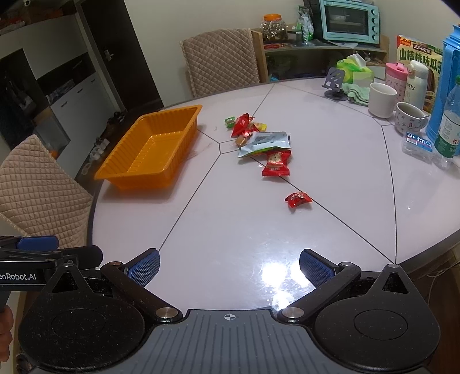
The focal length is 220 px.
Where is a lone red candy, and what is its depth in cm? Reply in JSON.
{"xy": [298, 198], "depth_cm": 34.4}
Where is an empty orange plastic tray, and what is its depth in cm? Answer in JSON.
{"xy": [184, 135], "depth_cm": 45.4}
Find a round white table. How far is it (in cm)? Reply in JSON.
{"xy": [345, 201], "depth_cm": 33.8}
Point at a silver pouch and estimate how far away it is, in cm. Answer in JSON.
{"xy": [265, 142], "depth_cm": 44.4}
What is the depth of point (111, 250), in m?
0.376
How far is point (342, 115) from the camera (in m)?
0.508
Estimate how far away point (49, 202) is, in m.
0.751
